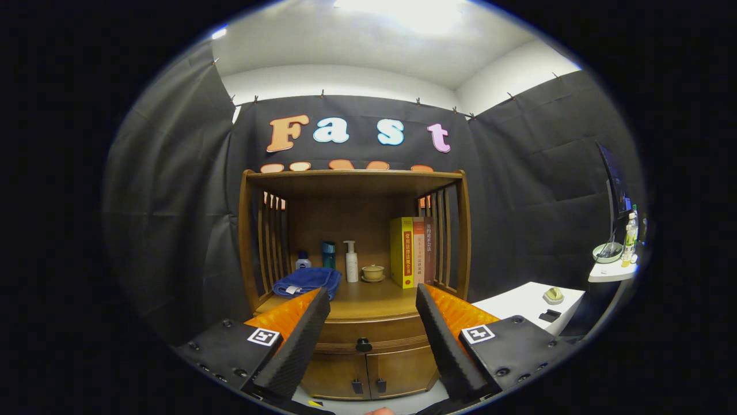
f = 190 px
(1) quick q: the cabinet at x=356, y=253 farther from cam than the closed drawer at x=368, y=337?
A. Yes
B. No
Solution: A
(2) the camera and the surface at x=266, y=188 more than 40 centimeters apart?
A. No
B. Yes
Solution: B
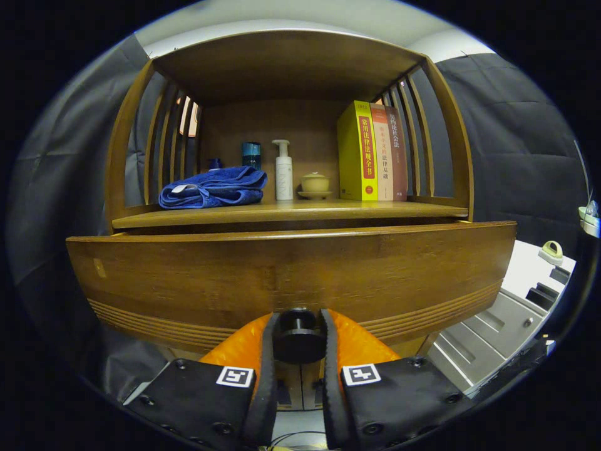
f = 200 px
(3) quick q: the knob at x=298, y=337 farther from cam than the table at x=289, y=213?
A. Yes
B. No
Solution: B
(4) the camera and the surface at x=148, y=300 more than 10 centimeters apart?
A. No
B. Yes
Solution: B
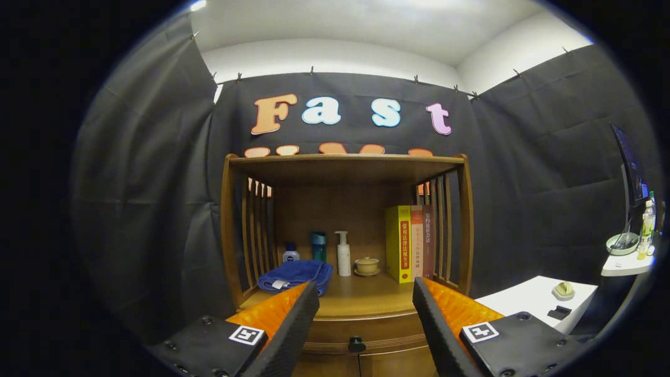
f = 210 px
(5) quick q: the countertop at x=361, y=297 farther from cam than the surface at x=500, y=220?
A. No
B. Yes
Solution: A
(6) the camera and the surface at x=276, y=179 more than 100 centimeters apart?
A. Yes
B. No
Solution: B
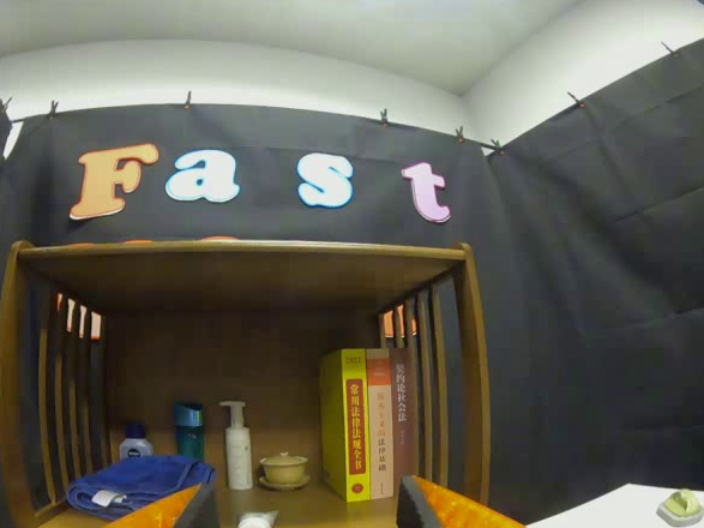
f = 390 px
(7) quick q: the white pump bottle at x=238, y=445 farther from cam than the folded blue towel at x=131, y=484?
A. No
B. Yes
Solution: B
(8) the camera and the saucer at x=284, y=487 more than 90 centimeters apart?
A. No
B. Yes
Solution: A
